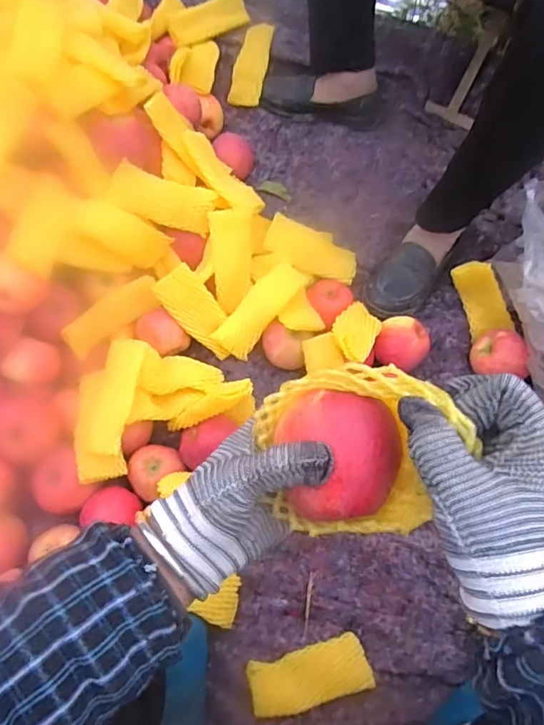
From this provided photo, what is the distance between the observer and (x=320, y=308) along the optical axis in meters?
0.78

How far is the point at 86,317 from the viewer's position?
0.73 meters

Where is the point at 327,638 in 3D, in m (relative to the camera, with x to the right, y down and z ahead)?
(0.072, 0.359, 0.680)

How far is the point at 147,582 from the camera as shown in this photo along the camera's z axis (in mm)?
275

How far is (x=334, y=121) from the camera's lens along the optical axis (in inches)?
40.46

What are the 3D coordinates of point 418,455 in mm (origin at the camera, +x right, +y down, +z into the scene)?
(70, 45, 251)

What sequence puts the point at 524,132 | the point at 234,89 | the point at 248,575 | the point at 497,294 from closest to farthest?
the point at 524,132 → the point at 248,575 → the point at 497,294 → the point at 234,89

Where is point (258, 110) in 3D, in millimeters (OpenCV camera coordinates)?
(-26, -491, 1022)

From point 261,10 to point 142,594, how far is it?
116.3 cm

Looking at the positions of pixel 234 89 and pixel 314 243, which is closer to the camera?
pixel 314 243

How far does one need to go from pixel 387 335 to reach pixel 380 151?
428 mm

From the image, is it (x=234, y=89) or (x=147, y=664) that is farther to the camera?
(x=234, y=89)

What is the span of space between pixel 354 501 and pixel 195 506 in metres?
0.09

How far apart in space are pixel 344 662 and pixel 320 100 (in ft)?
3.04

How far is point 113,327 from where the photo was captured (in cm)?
75.5

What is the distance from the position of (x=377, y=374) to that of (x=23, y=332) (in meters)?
0.56

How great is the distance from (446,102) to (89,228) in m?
0.76

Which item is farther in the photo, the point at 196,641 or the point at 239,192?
the point at 239,192

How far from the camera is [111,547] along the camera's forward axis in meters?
0.28

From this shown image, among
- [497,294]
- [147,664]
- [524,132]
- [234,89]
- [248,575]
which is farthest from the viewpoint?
[234,89]

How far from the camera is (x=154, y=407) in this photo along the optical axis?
28.57 inches

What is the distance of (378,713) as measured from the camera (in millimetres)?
639

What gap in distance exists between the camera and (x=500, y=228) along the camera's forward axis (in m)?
0.93
